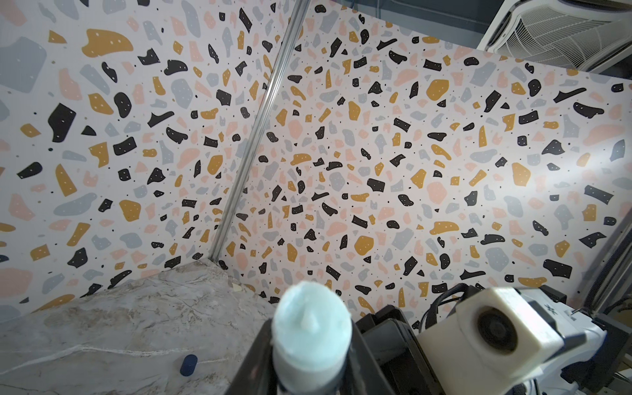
farther from viewpoint the spot at pixel x=244, y=254 vs the spot at pixel x=364, y=200:
The spot at pixel x=244, y=254
farther from viewpoint the spot at pixel x=447, y=267 vs the spot at pixel x=310, y=88:
The spot at pixel x=310, y=88
farther from viewpoint the spot at pixel x=310, y=49 vs the spot at pixel x=519, y=138:
The spot at pixel x=310, y=49
range the spot at pixel x=310, y=49 to the spot at pixel x=244, y=254:
716 millimeters
the spot at pixel x=196, y=273 distance from viewpoint:
713 millimeters
